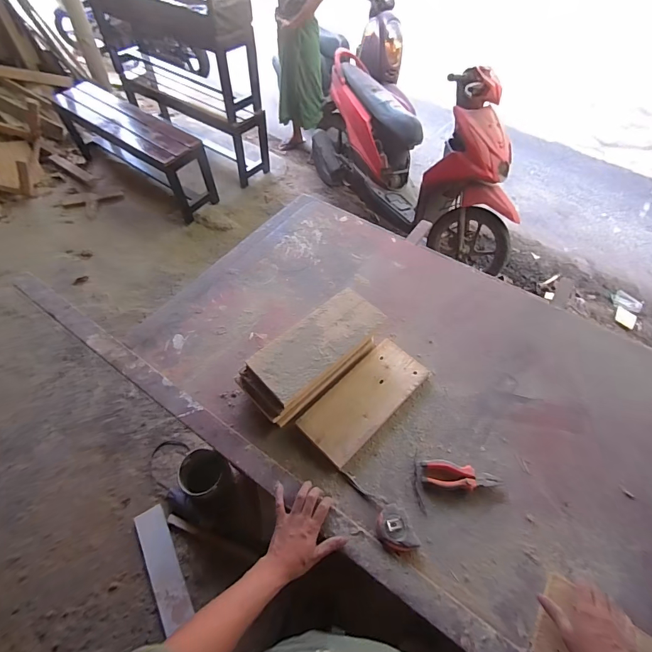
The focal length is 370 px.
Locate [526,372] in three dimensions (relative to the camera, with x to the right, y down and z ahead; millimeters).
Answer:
(499, 117, 911)

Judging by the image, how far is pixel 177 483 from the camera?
1548mm

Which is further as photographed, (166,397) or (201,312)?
(201,312)

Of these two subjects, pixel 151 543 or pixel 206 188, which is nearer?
pixel 151 543

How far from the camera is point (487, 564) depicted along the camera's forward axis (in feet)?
2.249

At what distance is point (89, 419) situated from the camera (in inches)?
70.21

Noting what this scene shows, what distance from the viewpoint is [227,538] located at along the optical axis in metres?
1.459

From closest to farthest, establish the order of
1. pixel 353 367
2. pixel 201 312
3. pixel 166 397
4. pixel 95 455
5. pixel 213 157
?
pixel 166 397 < pixel 353 367 < pixel 201 312 < pixel 95 455 < pixel 213 157

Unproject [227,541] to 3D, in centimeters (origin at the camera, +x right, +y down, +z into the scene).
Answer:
(-39.5, 85.9, 145.8)

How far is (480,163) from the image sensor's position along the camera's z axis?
1.928 meters

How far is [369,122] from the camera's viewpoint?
2.342 m

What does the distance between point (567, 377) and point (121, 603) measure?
175.2 centimetres

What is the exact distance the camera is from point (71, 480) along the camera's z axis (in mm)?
1618

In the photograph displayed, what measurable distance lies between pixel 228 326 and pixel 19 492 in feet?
4.582

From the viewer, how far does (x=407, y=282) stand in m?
1.087

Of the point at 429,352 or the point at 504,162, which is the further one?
the point at 504,162

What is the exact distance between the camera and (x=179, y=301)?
1055 millimetres

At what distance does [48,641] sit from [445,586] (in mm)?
1594

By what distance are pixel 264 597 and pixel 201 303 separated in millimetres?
738

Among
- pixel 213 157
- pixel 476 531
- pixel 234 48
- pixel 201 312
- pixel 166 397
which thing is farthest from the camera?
pixel 213 157

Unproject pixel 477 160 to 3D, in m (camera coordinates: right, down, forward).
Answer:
(0.805, -0.882, 1.945)

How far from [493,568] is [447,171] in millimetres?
1984

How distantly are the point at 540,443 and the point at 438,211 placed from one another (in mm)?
1830
